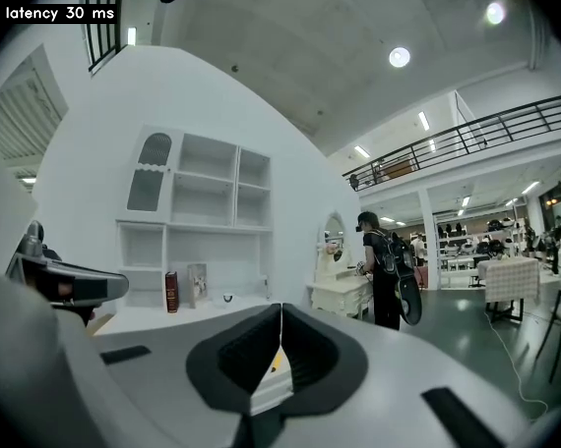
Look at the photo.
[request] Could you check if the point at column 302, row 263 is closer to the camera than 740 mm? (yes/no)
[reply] No
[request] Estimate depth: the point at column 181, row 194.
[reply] 1010 mm
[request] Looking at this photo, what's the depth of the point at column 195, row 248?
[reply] 1010 mm
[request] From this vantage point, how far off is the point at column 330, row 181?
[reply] 2099 mm
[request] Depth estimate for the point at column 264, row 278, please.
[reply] 1090 mm
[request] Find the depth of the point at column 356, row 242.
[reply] 2204 mm
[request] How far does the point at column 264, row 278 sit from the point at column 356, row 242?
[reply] 1749 mm
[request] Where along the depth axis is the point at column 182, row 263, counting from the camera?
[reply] 934 mm
